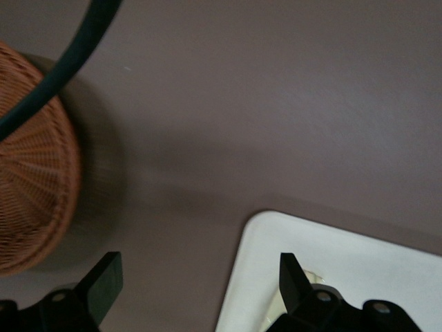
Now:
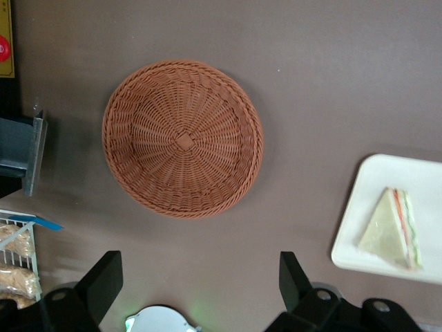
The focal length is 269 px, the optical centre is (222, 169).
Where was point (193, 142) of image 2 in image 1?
[0, 159]
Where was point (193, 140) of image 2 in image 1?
[0, 157]
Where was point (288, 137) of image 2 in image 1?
[140, 170]
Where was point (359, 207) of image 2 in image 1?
[246, 292]
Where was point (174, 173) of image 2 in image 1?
out of view
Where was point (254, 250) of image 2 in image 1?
out of view
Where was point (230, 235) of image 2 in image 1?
hidden
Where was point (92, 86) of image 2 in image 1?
out of view
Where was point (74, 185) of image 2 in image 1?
out of view
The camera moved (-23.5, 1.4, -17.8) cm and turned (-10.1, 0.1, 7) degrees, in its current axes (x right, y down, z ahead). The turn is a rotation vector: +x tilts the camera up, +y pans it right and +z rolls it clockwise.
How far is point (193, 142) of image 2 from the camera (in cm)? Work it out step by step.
Same point in image 1: (0, 159)
Lens distortion: small
With the camera's turn undone = (0, 159) rotated by (10.1, -0.1, -7) degrees = (-6, 139)
Parallax in x = -6 - 193 = -199 px
Pixels from centre = -6 - 222 = -228 px
Depth = (focal length * move right - pixels from centre * move ahead) / parallax = (269 * (-23.5) - (-228) * (-17.8)) / (-199) = (-6321.5 - 4058.4) / (-199) = -10379.9 / (-199) = 52.2 cm
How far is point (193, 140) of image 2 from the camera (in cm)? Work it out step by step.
Same point in image 1: (0, 157)
Lens distortion: small
With the camera's turn undone = (0, 157) rotated by (10.1, -0.1, -7) degrees = (-7, 137)
Parallax in x = -7 - 193 = -200 px
Pixels from centre = -7 - 222 = -229 px
Depth = (focal length * move right - pixels from centre * move ahead) / parallax = (269 * (-23.5) - (-229) * (-17.8)) / (-200) = (-6321.5 - 4076.2) / (-200) = -10397.7 / (-200) = 52.0 cm
